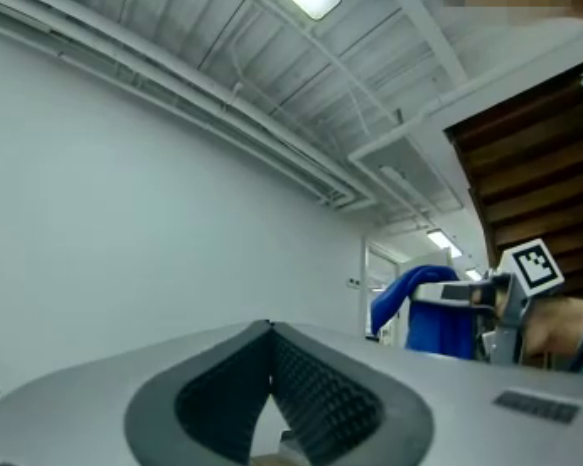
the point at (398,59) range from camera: 141.4 centimeters
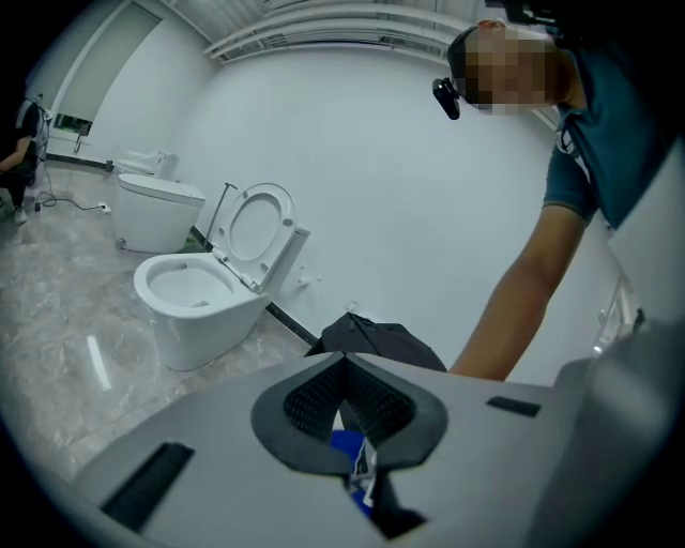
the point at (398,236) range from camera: 90.3 centimeters
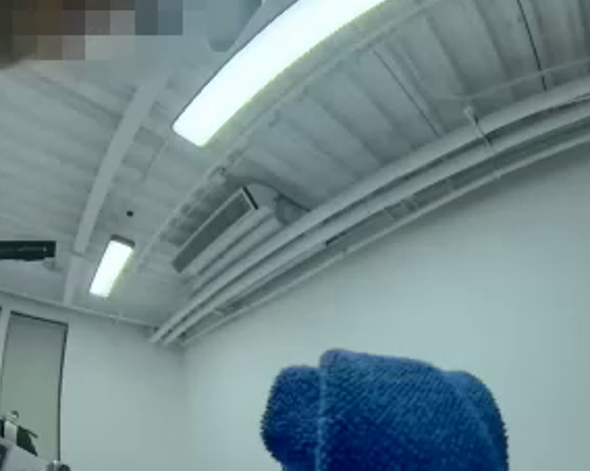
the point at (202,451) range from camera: 337.9 centimeters
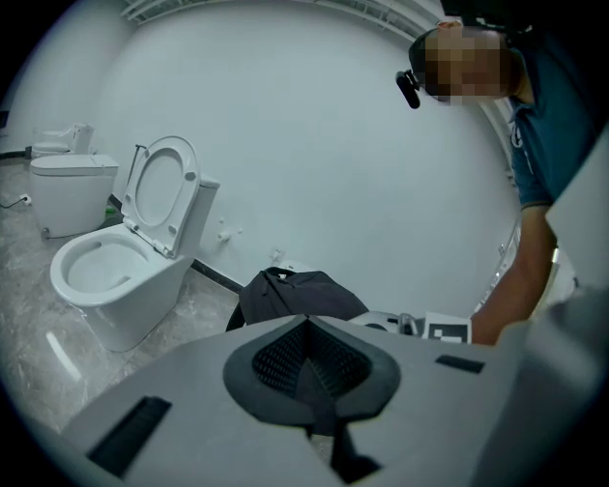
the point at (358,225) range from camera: 86.6 centimeters
